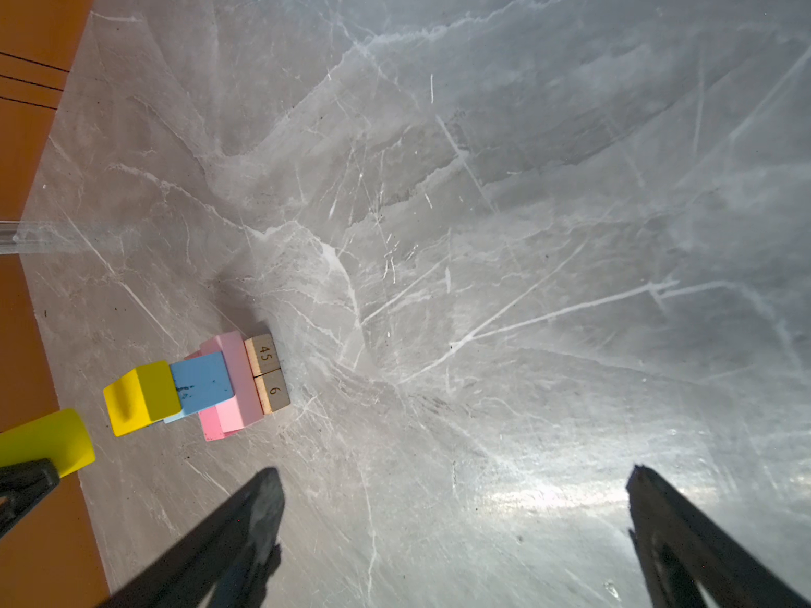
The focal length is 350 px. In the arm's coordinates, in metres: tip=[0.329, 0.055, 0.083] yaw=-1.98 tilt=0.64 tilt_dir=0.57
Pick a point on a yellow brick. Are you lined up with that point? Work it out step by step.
Yellow brick: pixel (141, 396)
Spot straight below the gripper: (536, 389)
Error right in the picture ~ -0.194 m
Error up in the picture ~ -0.018 m
Picture right, in the arm's axes = (cos(yaw), sin(yaw)) = (cos(-1.98), sin(-1.98)) = (-0.398, -0.917)
Picture up, in the arm's axes = (-sin(yaw), cos(yaw)) = (0.917, -0.398)
Move = error right * picture right + error up * picture up = -0.194 * (-0.398, -0.917) + (-0.018) * (0.917, -0.398) = (0.061, 0.185) m
New position = tip + move = (0.329, 0.055) + (0.061, 0.185) = (0.390, 0.240) m
Length of the move = sqrt(0.061**2 + 0.185**2) = 0.195 m
Lined up (within 0.02 m)? 0.195 >= 0.02, so no
